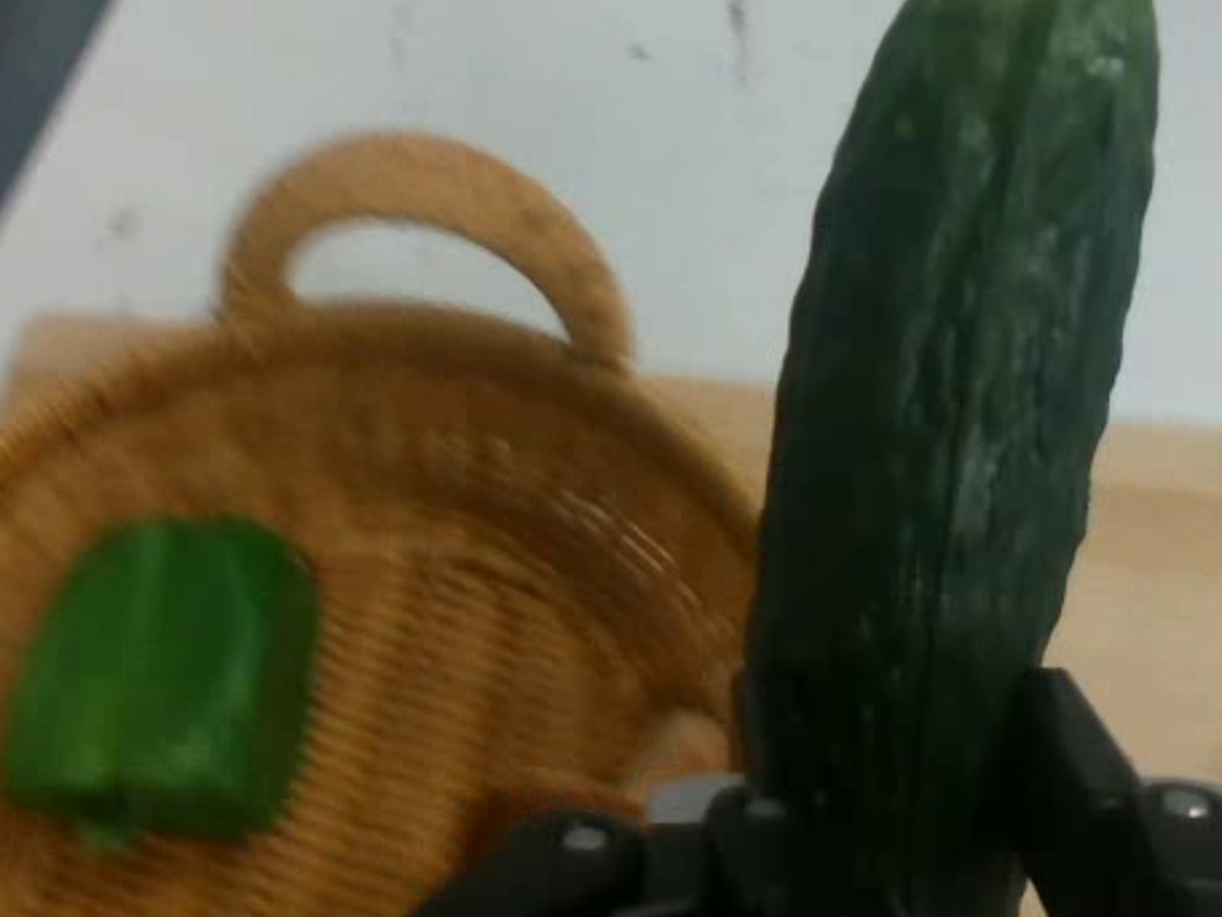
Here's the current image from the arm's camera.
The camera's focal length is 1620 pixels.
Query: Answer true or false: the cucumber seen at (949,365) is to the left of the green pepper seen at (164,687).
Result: false
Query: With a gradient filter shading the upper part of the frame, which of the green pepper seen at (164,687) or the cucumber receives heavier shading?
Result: the cucumber
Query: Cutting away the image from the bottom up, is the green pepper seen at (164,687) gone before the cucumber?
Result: yes
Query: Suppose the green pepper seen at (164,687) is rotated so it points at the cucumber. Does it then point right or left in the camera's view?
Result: right
